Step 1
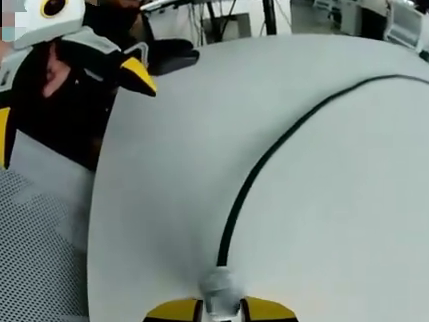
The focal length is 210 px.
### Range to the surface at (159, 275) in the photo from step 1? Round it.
Somewhere near 13 cm.

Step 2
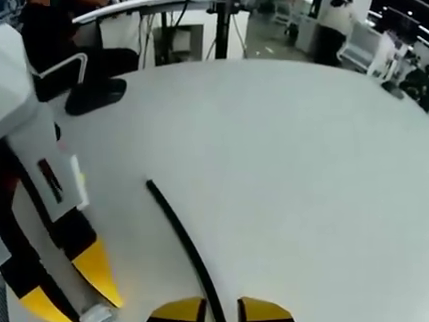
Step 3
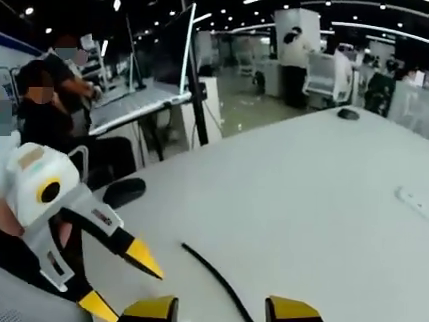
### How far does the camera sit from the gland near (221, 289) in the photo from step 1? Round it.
It's 10 cm away.

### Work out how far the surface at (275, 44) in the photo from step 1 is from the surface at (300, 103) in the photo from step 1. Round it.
Just about 25 cm.

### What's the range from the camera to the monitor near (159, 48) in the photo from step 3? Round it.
Looks like 65 cm.

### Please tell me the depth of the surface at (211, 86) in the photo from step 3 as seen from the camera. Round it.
Close to 182 cm.

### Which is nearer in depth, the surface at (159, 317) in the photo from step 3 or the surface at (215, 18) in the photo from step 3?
The surface at (159, 317) in the photo from step 3 is closer.

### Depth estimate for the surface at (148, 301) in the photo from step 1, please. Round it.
It's roughly 12 cm from the lens.

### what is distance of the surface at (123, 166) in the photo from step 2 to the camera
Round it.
Maybe 20 cm.

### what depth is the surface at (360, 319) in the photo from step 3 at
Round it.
Approximately 15 cm.

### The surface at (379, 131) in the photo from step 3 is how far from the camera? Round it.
Somewhere near 62 cm.

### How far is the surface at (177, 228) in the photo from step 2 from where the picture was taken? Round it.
Its depth is about 15 cm.

